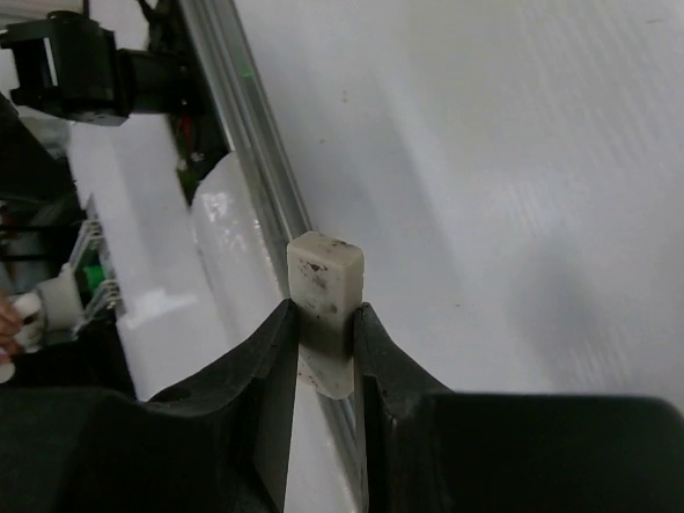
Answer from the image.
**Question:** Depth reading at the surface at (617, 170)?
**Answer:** It's roughly 20.2 cm from the lens.

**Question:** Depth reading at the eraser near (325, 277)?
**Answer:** It's roughly 12.7 cm from the lens.

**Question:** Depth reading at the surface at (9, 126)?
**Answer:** It's roughly 20.5 cm from the lens.

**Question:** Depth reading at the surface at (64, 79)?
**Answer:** It's roughly 37.4 cm from the lens.

